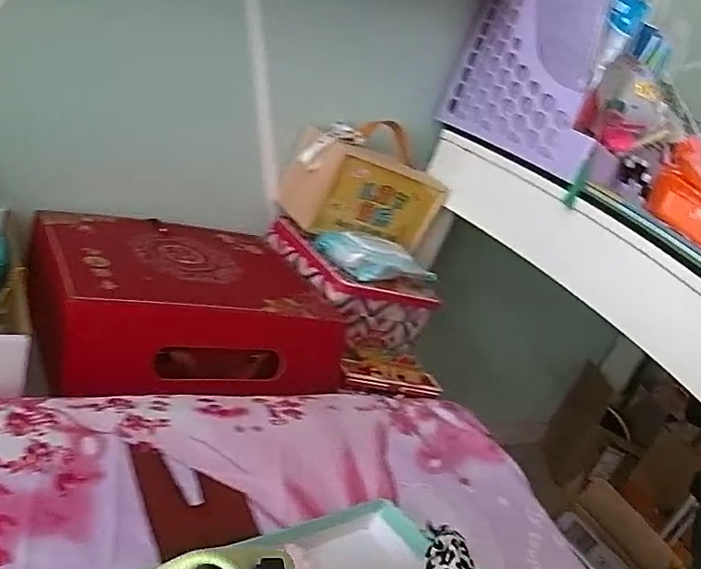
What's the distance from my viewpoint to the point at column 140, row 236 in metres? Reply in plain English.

The point at column 140, row 236 sits about 0.658 m away.

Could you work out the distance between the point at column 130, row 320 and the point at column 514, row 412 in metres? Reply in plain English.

Approximately 1.371 m.

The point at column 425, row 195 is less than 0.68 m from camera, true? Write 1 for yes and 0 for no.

0

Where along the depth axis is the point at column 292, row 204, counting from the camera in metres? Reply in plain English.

About 0.807 m.

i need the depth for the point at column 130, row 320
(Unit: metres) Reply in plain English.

The camera is 0.498 m from the point at column 130, row 320.

